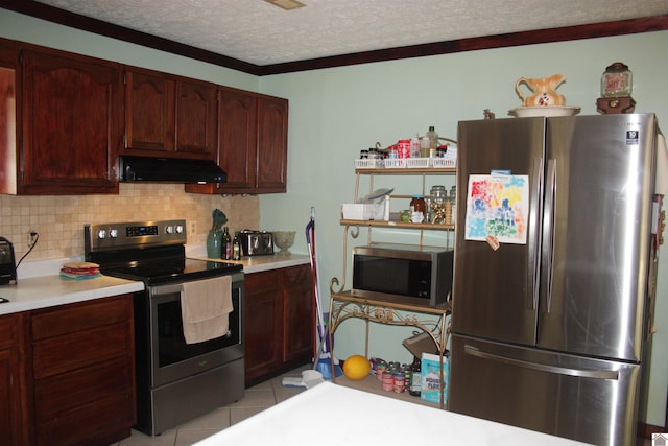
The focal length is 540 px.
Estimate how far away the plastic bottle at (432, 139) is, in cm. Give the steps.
Edges: (431, 125), (434, 156)
Physical span: about 19.9 cm
Span in the image = sqrt((434 - 431)^2 + (156 - 125)^2) = 31 px
Depth = focal length * physical span / span in the image = 540 * 19.9 / 31 = 346.6 cm
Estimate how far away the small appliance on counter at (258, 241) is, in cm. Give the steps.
Edges: (240, 243), (274, 243)
Physical span: about 26.4 cm
Span in the image = 274 - 240 = 34 px
Depth = focal length * physical span / span in the image = 540 * 26.4 / 34 = 419.3 cm
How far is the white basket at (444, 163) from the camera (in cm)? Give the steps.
Edges: (430, 162), (456, 162)
Physical span: about 16.0 cm
Span in the image = 456 - 430 = 26 px
Depth = focal length * physical span / span in the image = 540 * 16.0 / 26 = 332.3 cm
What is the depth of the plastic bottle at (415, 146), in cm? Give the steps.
Edges: (415, 135), (415, 157)
Physical span: about 14.4 cm
Span in the image = 157 - 135 = 22 px
Depth = focal length * physical span / span in the image = 540 * 14.4 / 22 = 353.5 cm
